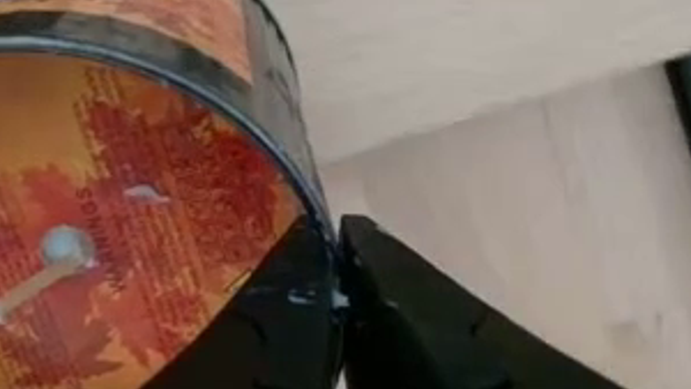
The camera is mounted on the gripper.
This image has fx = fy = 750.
The spot at (x=613, y=166) and the spot at (x=365, y=12): which is further from the camera?
Answer: The spot at (x=613, y=166)
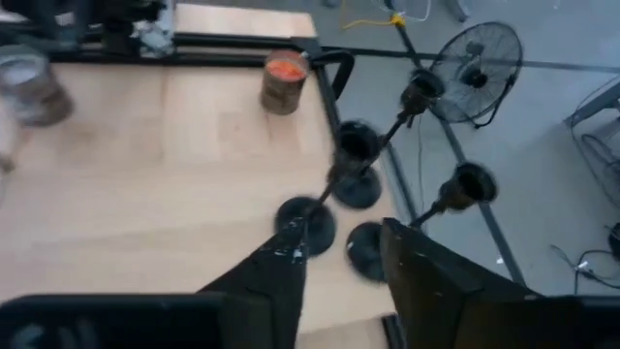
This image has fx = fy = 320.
The spot at (x=212, y=121) and the spot at (x=123, y=249): which is further from the camera?
Answer: The spot at (x=212, y=121)
